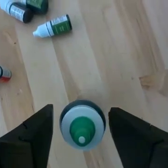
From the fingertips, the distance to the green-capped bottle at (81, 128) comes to 2.6 cm.
